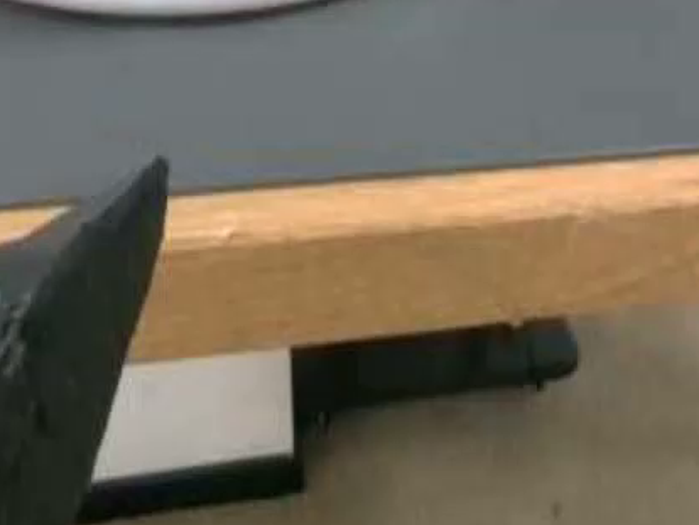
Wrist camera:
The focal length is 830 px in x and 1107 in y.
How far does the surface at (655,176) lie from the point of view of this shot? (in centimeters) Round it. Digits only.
18
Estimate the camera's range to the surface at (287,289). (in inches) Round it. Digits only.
7
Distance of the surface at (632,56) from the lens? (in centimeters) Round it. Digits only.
22
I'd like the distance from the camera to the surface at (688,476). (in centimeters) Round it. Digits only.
115
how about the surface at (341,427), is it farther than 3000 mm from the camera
no
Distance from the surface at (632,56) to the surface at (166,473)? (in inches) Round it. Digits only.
39
